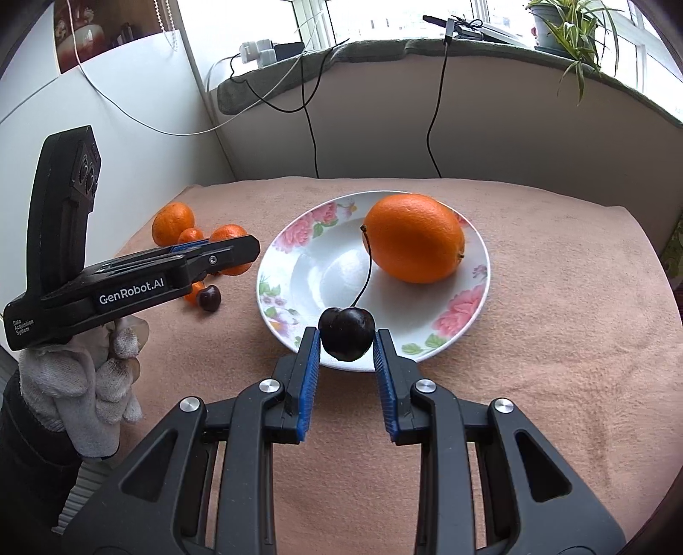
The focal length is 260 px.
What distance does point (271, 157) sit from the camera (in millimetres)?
533

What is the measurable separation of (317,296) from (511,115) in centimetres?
41.1

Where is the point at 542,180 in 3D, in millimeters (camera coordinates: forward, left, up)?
(357, -362, 162)

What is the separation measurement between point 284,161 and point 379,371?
0.532 m

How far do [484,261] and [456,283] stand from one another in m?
0.026

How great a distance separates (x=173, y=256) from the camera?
0.344ft

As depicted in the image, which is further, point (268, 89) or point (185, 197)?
point (185, 197)

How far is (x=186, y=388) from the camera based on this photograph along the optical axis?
6.71 inches

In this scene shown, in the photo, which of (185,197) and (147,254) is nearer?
(147,254)

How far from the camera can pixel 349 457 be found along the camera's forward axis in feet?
0.401

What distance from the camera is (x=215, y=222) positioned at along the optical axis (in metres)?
0.347

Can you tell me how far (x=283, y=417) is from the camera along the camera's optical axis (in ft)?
0.219

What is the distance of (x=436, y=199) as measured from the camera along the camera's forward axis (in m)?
0.279

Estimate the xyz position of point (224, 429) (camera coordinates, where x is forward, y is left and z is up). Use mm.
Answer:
(61, 35, -47)

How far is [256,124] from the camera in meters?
0.479

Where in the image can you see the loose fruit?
(188, 235)

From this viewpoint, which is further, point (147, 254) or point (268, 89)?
point (268, 89)

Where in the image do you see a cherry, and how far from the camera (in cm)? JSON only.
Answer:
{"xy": [347, 334], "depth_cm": 11.1}

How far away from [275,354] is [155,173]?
0.476m
